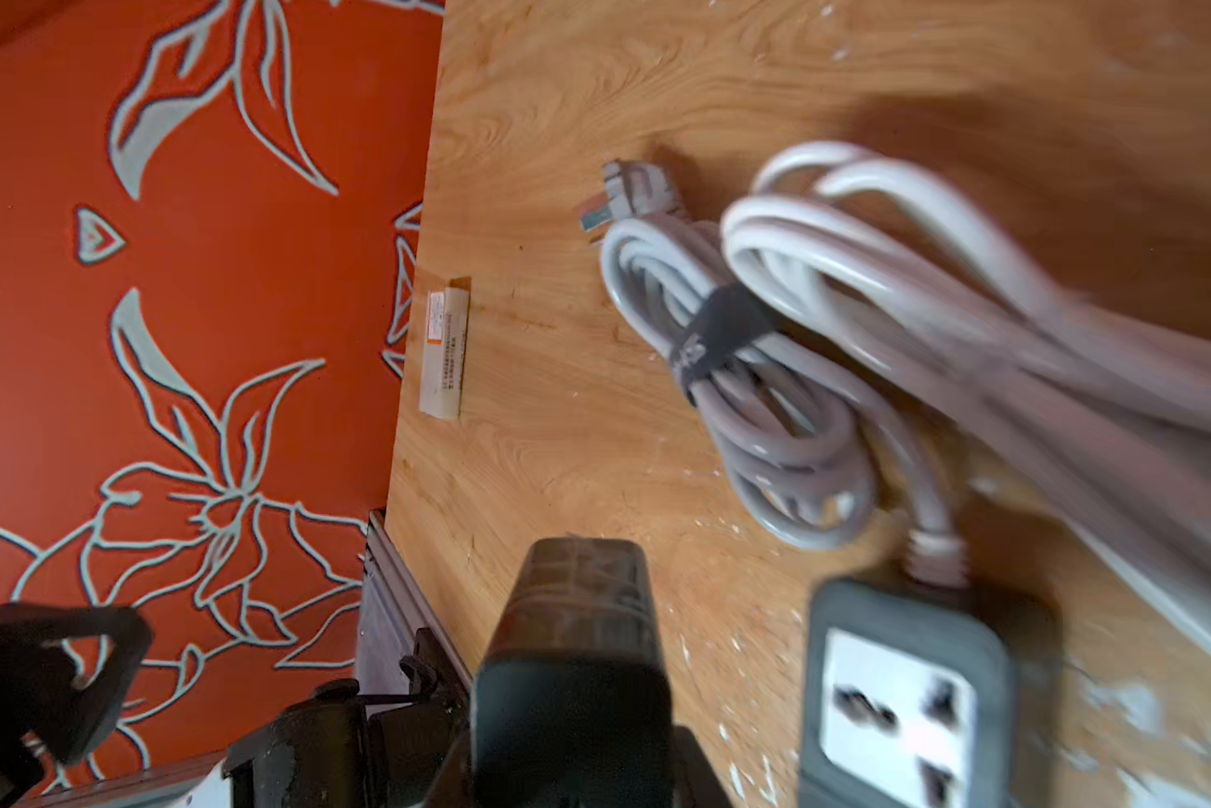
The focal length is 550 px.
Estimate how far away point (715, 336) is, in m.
0.18
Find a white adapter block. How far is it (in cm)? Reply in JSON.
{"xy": [898, 708], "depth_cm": 14.0}
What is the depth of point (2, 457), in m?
0.47
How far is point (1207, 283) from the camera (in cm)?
11.9
